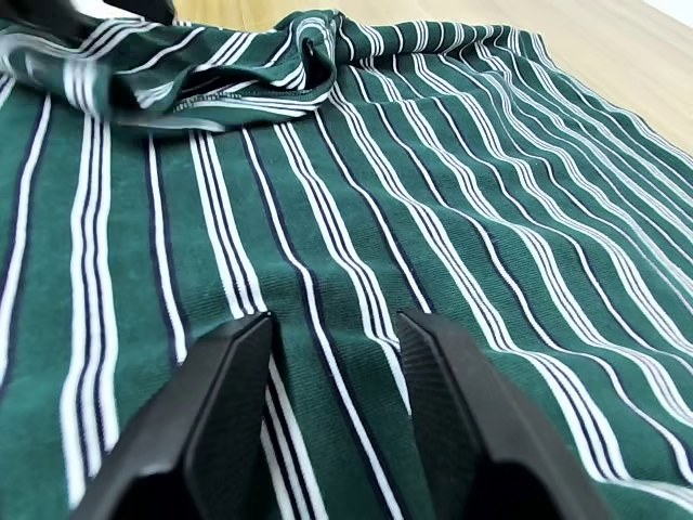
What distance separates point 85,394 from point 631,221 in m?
0.244

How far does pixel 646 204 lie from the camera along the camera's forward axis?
0.185 m

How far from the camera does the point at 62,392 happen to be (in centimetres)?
8.1

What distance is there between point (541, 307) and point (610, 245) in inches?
2.56

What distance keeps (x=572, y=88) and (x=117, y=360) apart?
345 mm

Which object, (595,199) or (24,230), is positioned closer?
(24,230)

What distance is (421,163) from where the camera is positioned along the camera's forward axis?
0.573ft

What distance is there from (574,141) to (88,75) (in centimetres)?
27.2

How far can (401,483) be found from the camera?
8.6 centimetres

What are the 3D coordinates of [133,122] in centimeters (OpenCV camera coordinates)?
(-9.4, -7.0, 14.7)

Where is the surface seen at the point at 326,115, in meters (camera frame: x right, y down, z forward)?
(-0.011, -0.092, 0.183)

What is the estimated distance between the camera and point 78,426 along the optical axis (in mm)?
78

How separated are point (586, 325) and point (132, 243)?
0.550 ft

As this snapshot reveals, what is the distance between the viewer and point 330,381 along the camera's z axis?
0.303 feet

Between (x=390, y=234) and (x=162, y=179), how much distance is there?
0.092 m

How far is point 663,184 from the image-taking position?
199 mm

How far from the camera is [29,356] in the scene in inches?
3.38

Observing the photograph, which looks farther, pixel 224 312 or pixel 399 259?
pixel 399 259

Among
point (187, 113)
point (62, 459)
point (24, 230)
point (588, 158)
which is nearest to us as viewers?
point (62, 459)

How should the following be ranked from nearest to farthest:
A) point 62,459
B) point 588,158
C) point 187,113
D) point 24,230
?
1. point 62,459
2. point 24,230
3. point 187,113
4. point 588,158

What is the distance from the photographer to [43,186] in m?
0.118

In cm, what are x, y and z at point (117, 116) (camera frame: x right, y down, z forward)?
(-10.3, -7.4, 14.8)

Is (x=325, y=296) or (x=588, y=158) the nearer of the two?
(x=325, y=296)
